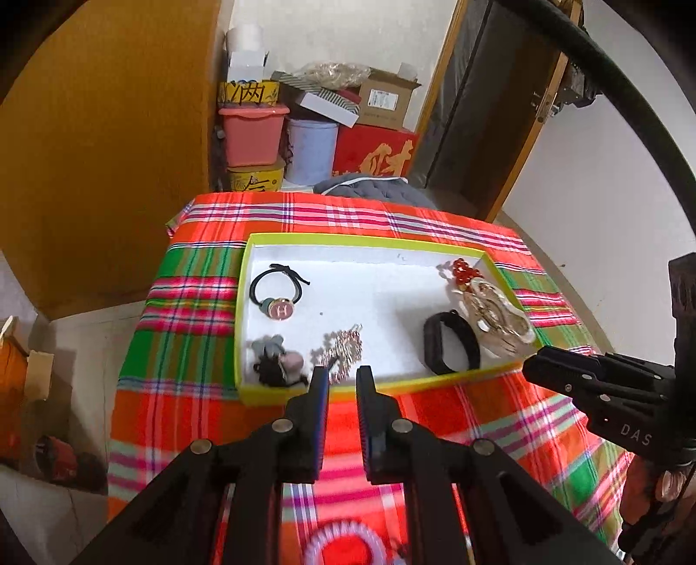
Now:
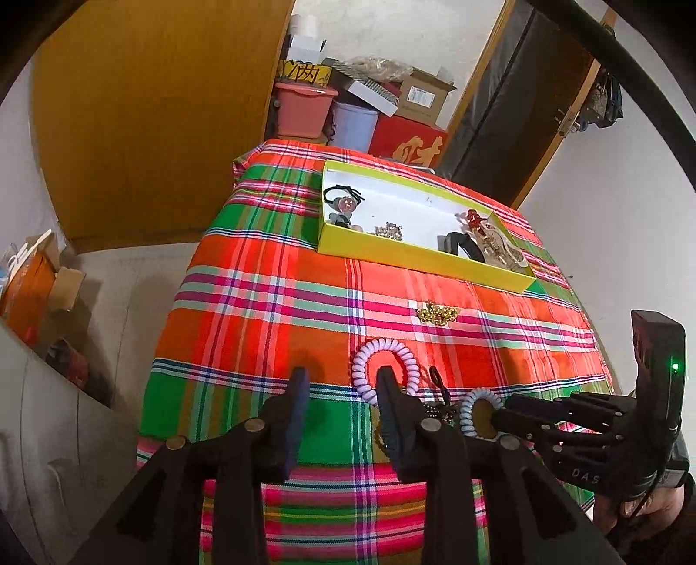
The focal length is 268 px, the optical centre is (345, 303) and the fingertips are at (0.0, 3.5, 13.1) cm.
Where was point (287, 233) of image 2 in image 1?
[205, 377]
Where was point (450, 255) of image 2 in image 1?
[433, 377]
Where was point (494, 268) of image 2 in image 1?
[494, 368]
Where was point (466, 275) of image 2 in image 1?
[453, 383]
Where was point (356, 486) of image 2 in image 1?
out of view
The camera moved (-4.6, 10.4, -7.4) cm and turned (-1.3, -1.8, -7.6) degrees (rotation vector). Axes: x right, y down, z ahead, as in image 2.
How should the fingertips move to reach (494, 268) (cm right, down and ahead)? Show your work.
In image 1: (494, 368)
Lens distortion: too large to triangulate
Depth ≈ 26.4 cm
Right of the camera ≈ 16.6 cm
Down from the camera ≈ -3.9 cm
Offset = (right, down, depth) − fingertips = (16.6, -3.9, 26.4) − (0.0, 3.5, 13.1) = (16.6, -7.4, 13.3) cm
Between the fingers? no
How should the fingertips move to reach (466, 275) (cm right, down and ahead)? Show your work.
In image 1: (453, 383)
Lens distortion: too large to triangulate
Depth ≈ 27.4 cm
Right of the camera ≈ 13.3 cm
Down from the camera ≈ -3.1 cm
Offset = (right, down, depth) − fingertips = (13.3, -3.1, 27.4) − (0.0, 3.5, 13.1) = (13.3, -6.6, 14.3) cm
Between the fingers? no
